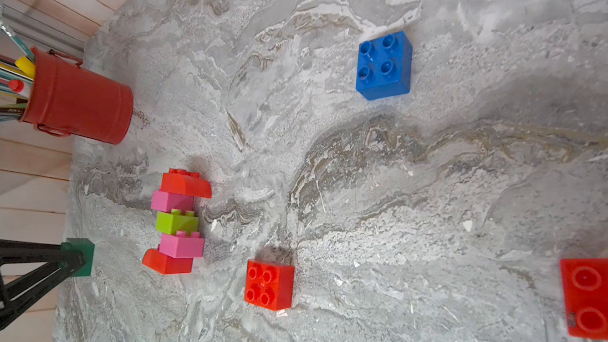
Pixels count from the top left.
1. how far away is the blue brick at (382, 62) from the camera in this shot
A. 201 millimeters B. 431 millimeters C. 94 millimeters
A.
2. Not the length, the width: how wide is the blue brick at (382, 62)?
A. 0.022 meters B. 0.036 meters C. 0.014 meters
B.
